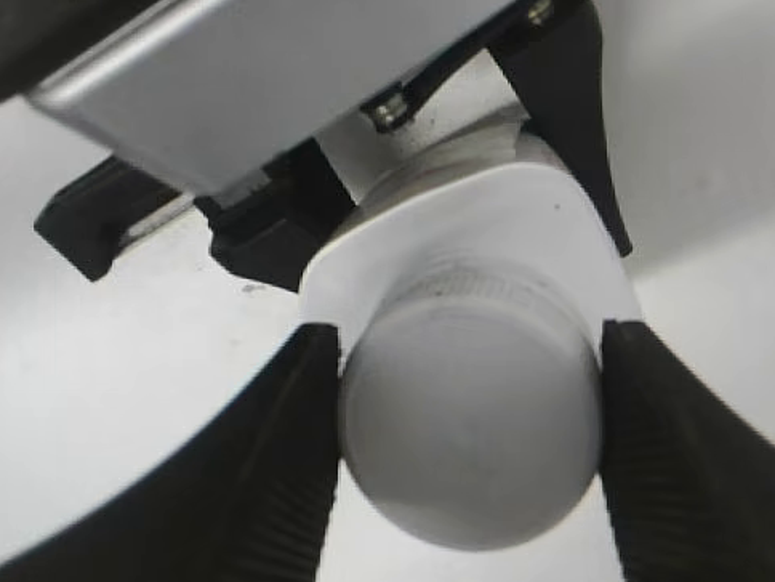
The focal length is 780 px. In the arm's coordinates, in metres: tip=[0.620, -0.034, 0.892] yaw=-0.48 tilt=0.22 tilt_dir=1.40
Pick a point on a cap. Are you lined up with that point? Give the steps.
Cap: pixel (468, 424)
Going straight down, the gripper lands at: (473, 382)
Gap right in the image ~ 0.000 m
Gap up in the image ~ 0.000 m
Image right, in the arm's axes = (cos(yaw), sin(yaw)) = (cos(-0.48), sin(-0.48)) = (0.887, -0.462)
Image up, in the arm's axes = (-sin(yaw), cos(yaw)) = (0.462, 0.887)
Move = gap right * image right + gap up * image up = 0.000 * (0.887, -0.462) + 0.000 * (0.462, 0.887) = (0.000, 0.000) m
Goal = tip + move = (0.620, -0.034) + (0.000, 0.000) = (0.620, -0.034) m
Distance to move = sqrt(0.000**2 + 0.000**2) = 0.000 m
Lined up (within 0.02 m)? 0.000 < 0.02, so yes
